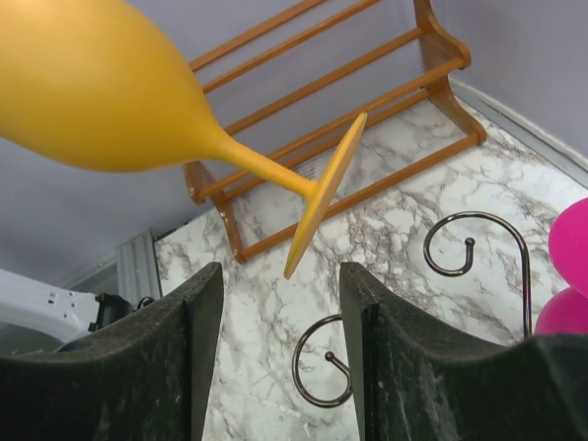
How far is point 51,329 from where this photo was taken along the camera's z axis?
1.763 feet

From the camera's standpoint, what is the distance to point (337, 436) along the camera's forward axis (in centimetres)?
49.9

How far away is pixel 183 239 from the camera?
0.826 meters

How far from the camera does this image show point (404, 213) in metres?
0.662

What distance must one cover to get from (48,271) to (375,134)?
772mm

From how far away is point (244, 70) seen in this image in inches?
23.05

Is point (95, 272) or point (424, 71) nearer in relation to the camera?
point (424, 71)

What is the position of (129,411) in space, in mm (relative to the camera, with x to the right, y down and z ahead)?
(-27, 31, 64)

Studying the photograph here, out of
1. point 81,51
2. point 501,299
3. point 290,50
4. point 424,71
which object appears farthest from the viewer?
point 424,71

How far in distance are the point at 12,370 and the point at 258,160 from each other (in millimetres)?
128

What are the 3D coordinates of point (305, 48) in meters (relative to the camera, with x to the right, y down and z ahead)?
(0.020, -0.303, 0.682)

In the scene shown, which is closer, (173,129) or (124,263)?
(173,129)

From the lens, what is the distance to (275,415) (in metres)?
0.544

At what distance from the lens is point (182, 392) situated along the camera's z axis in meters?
0.090

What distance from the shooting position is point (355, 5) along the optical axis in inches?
21.06

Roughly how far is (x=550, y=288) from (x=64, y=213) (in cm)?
85.5

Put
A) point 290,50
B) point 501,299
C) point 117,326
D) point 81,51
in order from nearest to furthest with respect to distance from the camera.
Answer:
point 117,326 → point 81,51 → point 501,299 → point 290,50

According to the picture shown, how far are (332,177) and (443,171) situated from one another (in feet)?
1.965

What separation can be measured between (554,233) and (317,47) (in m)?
0.579

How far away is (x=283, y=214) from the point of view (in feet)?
2.495

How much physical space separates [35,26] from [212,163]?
2.035 ft

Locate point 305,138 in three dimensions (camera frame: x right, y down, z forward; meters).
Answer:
(0.018, -0.131, 0.620)

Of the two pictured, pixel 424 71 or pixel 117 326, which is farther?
pixel 424 71
